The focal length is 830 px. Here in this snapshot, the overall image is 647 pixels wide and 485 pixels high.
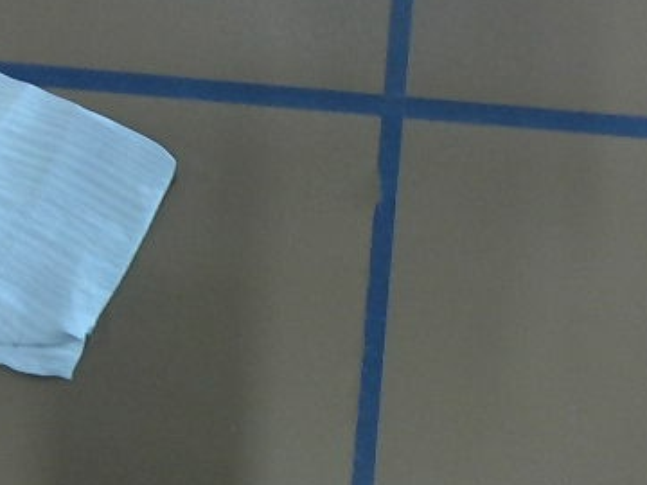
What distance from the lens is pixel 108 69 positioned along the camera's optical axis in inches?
15.06

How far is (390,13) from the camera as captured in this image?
381 mm

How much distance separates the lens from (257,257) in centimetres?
37.5

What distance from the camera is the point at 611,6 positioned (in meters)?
0.380

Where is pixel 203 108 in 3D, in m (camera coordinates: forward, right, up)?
(0.380, -0.054, 0.061)

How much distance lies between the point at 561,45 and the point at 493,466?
19.4 centimetres

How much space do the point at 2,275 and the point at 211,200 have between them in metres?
0.097

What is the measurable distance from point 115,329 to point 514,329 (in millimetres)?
179

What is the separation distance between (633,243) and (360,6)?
165 mm

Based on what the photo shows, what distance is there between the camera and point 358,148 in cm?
37.7

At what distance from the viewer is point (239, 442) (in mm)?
369

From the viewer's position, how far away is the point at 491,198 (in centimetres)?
37.4

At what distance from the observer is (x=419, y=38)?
1.248ft

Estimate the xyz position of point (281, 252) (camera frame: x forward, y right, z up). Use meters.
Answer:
(0.375, -0.019, -0.004)

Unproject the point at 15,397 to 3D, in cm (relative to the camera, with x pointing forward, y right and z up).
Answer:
(37.3, -13.6, -6.9)

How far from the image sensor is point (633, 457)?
365 millimetres

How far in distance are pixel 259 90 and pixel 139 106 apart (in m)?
0.055

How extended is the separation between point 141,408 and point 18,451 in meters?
0.056
